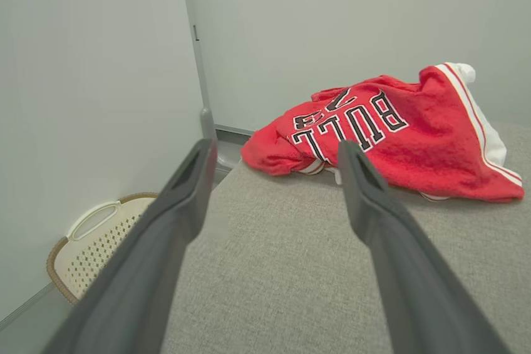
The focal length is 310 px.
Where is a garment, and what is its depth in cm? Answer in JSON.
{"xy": [427, 138], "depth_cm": 29.5}
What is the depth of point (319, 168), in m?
0.347
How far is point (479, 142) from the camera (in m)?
0.296
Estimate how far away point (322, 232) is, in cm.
28.6
